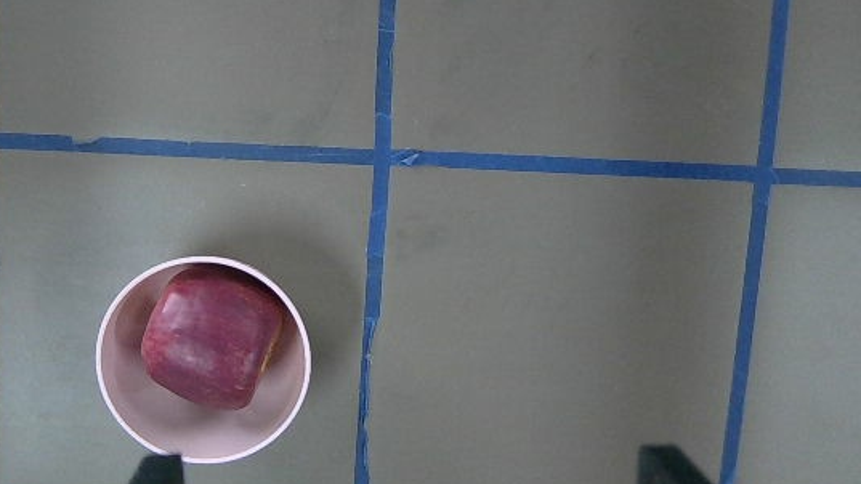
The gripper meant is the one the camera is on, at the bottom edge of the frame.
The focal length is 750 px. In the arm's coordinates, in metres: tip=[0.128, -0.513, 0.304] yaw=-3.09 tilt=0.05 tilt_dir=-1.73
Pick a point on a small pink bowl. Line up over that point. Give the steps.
Small pink bowl: pixel (161, 420)
Spot straight below the gripper: (370, 266)
Gap right in the picture ≈ -0.125 m
Gap up in the picture ≈ -0.083 m
Picture right, in the arm's axes = (cos(yaw), sin(yaw)) = (cos(-3.09), sin(-3.09)) = (-0.999, -0.052)
Picture up, in the arm's axes = (-sin(yaw), cos(yaw)) = (0.052, -0.999)
Move = gap right × picture right + gap up × picture up = -0.125 × (-0.999, -0.052) + (-0.083) × (0.052, -0.999) = (0.121, 0.089) m
Goal = tip + move = (0.128, -0.513) + (0.121, 0.089) = (0.249, -0.424) m
Length of the move = √(0.121² + 0.089²) = 0.150 m
Lined up before moving (within 0.02 m)? 0.150 ≥ 0.02, so no
